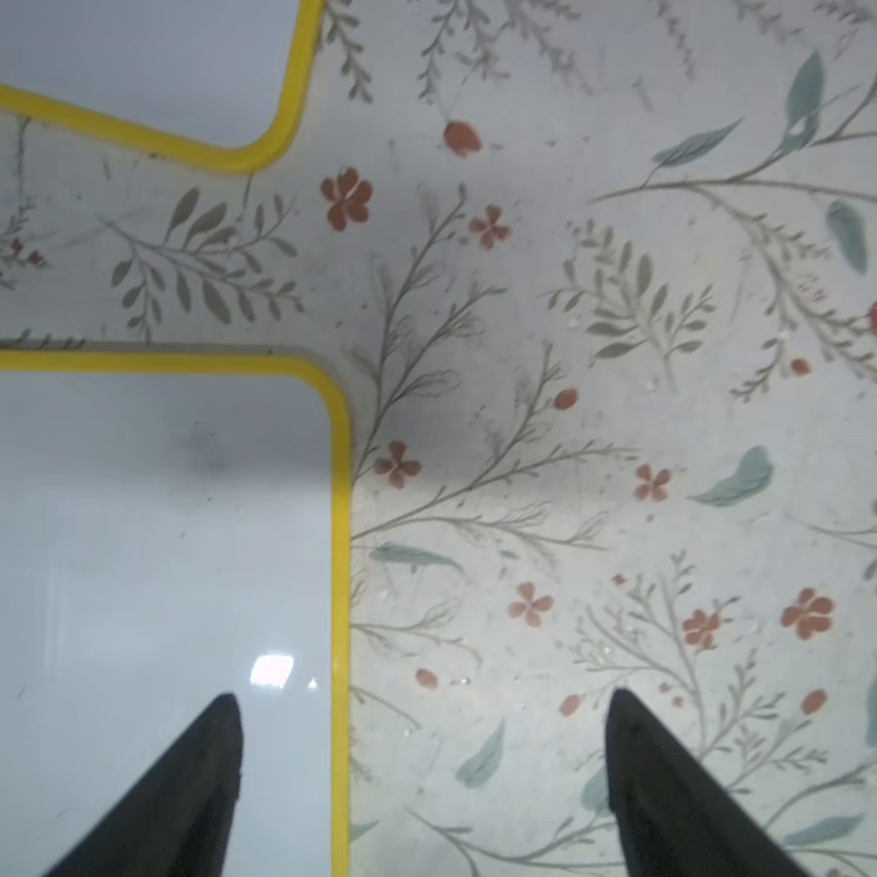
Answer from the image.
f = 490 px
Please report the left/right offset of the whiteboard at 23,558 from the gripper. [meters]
0.13 to the left
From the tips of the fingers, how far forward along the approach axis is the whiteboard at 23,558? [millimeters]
66
